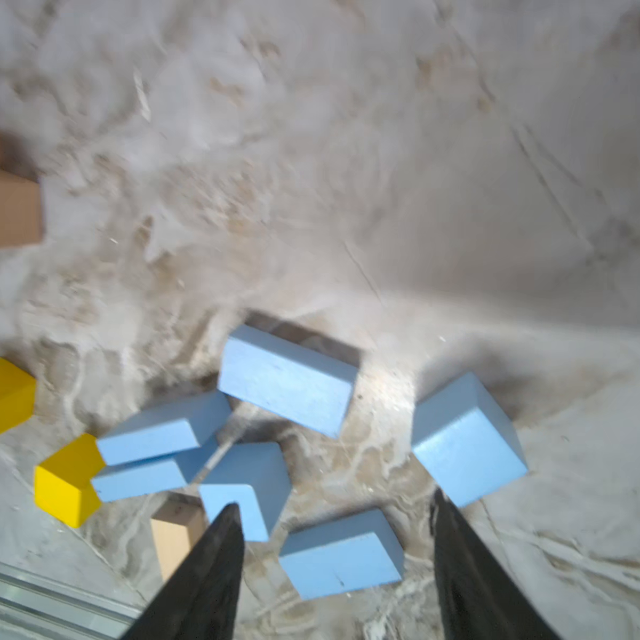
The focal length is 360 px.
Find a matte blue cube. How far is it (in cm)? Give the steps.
Position in the image: (341, 556)
Endpoints: (287, 574), (398, 541)
Size in the image = sqrt((398 - 287)^2 + (574 - 541)^2) = 116 px
Physical size ≈ 6.2 cm
Depth = focal length * physical size / size in the image = 360 * 6.2 / 116 = 19.2 cm
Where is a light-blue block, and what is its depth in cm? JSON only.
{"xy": [465, 445], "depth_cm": 12.9}
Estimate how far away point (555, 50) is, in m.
0.12
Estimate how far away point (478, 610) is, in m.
0.07
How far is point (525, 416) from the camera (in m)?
0.15
